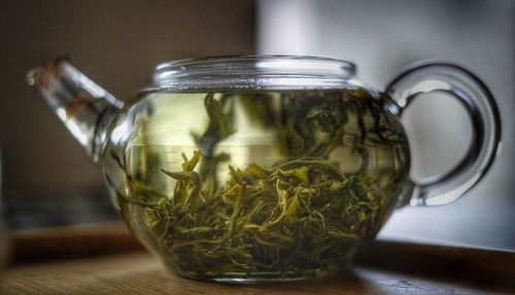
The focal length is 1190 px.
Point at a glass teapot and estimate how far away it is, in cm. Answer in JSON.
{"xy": [263, 158], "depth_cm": 32.0}
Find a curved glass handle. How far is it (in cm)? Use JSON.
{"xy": [479, 126], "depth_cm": 35.9}
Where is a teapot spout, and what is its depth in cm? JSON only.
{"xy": [76, 103], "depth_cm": 38.3}
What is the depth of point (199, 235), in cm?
32.8
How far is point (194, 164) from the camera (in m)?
0.324
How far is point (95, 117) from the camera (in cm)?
37.9
